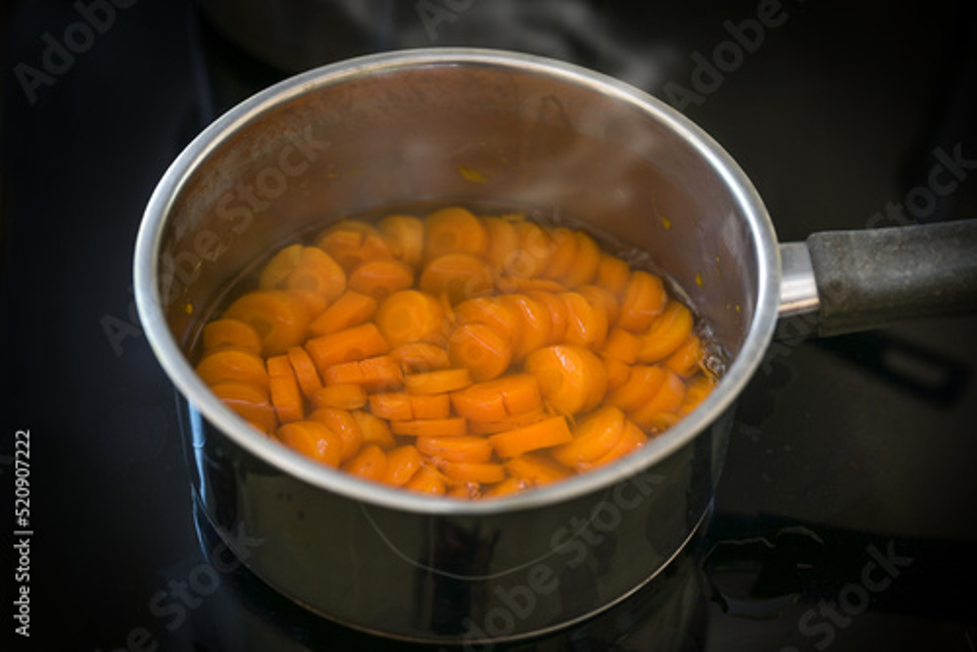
Depth of the carrot slice seen at (272, 319) from the viewer? Report lengths in mm. 487
The pot rim is it farther from camera than the sliced carrot seen at (499, 399)? Answer yes or no. No.
Give me the depth of the spot at pixel (927, 442). Report lengths in mm. 477
